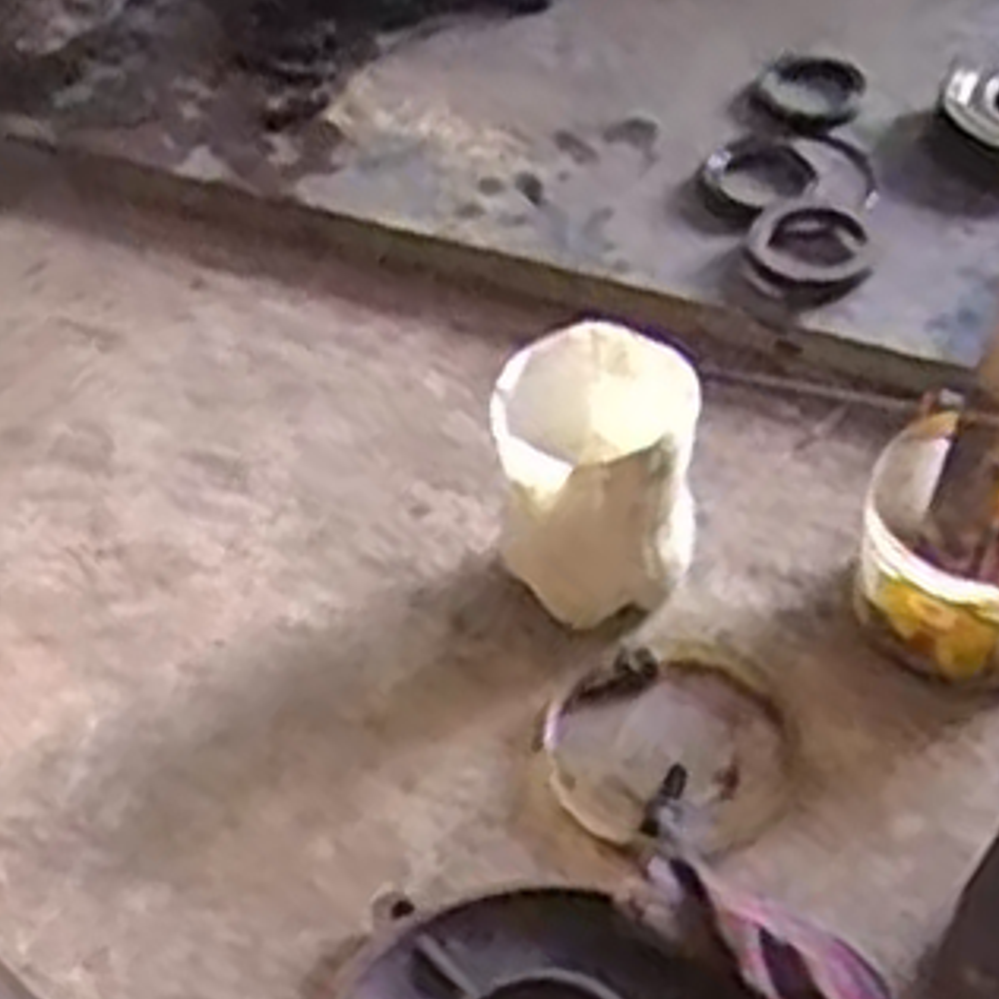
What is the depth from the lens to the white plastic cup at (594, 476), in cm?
92.6
